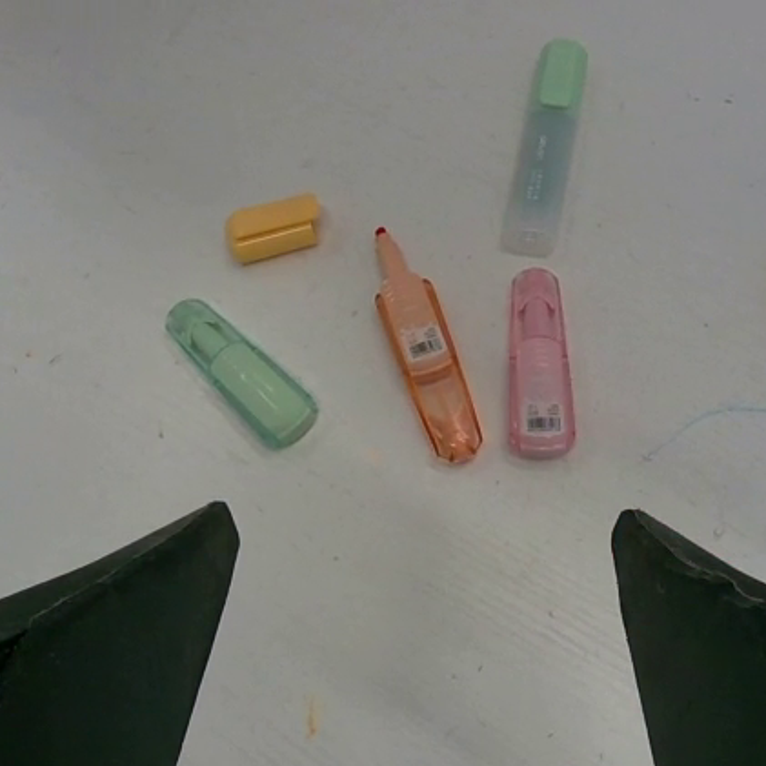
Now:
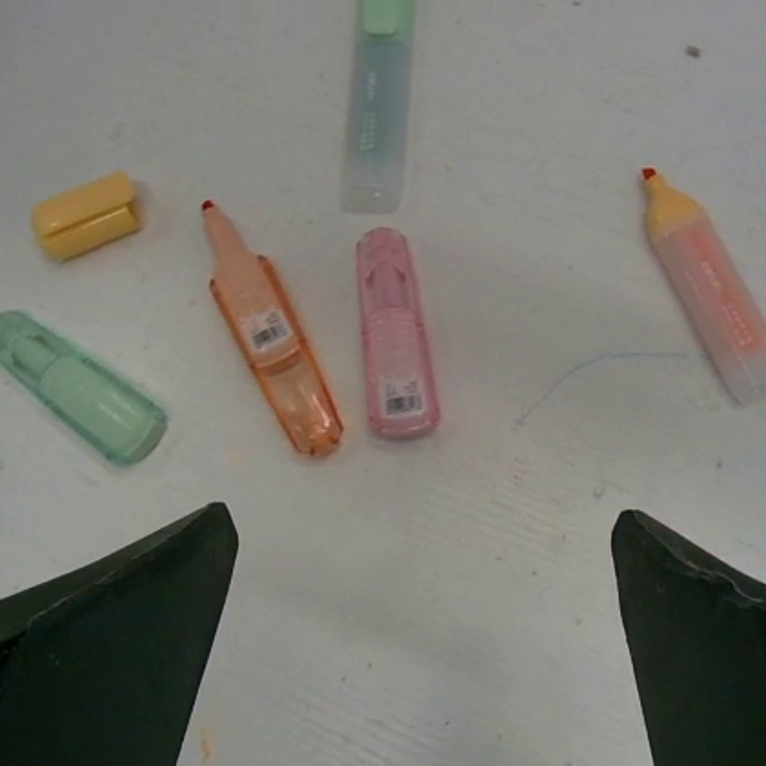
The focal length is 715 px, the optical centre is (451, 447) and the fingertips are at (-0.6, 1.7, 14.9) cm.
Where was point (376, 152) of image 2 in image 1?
[539, 203]
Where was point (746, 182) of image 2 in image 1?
out of view
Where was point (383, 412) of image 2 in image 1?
[523, 428]
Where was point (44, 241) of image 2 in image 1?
[234, 244]
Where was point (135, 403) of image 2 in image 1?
[292, 393]
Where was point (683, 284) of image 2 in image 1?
out of view
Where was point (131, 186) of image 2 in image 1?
[317, 207]
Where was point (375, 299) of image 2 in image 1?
[525, 328]
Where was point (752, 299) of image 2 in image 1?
out of view
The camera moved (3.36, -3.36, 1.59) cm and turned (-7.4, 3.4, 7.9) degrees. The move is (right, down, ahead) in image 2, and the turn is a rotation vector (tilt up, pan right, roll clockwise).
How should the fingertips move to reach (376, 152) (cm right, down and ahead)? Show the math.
Match in image 1: (539, 203)
Lens distortion: small
Without the rotation = (539, 203) rotated by (7.4, -3.4, -7.9) degrees = (457, 89)
Shift in x = 457 - 376 = 81 px
Pixels from centre = 457 - 451 = 6 px
Depth = (focal length * move right - pixels from centre * move ahead) / shift = (715 * 3.36 - 6 * 1.59) / 81 = (2402.4 - 9.54) / 81 = 2392.86 / 81 = 29.5 cm
Right of the camera = (x - centre x) * depth / focal length = (376 - 451) * 29.5 / 715 = -3.1 cm
Down from the camera = (y - centre y) * depth / focal length = (152 - 447) * 29.5 / 715 = -12.2 cm
From the fingertips = (right, down, depth) - fingertips = (-3.1, -12.2, 29.5) - (-0.6, 1.7, 14.9) = (-2.5, -13.9, 14.6) cm
Between the fingers? no
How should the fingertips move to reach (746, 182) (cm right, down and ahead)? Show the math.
Match in image 1: out of view, so can't triangulate
Estimated depth ≈ 29.2 cm
Right of the camera ≈ 12.2 cm
Down from the camera ≈ -10.9 cm
From the fingertips = (right, down, depth) - fingertips = (12.2, -10.9, 29.2) - (-0.6, 1.7, 14.9) = (12.8, -12.6, 14.3) cm
Between the fingers? no
